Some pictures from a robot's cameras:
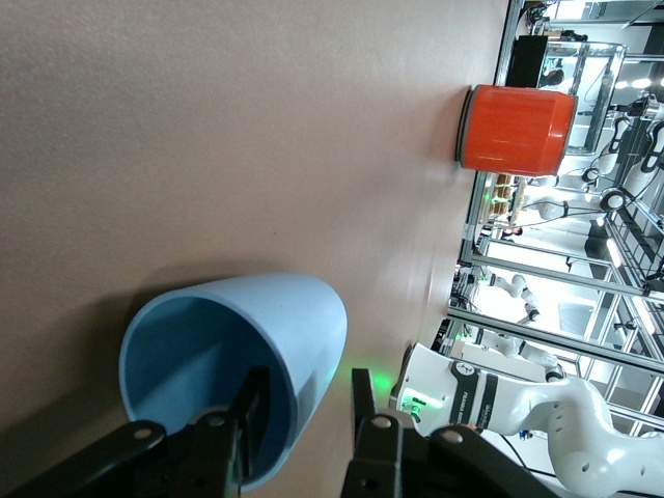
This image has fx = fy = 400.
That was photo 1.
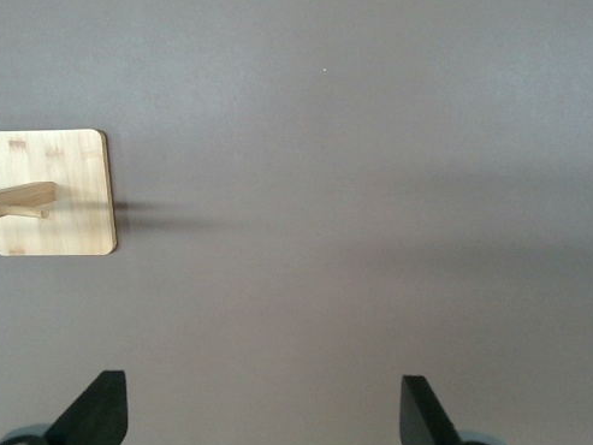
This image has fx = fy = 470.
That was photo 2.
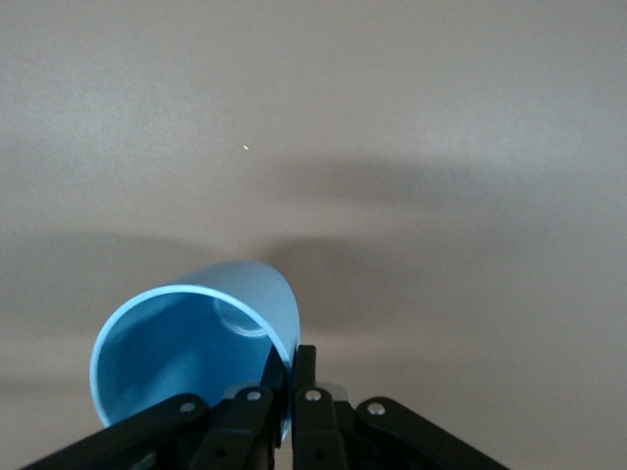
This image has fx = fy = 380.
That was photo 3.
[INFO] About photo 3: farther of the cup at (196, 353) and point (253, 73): Point (253, 73).
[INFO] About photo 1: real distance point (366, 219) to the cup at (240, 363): 23.6 cm.
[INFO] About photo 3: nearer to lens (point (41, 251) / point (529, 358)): Point (41, 251).
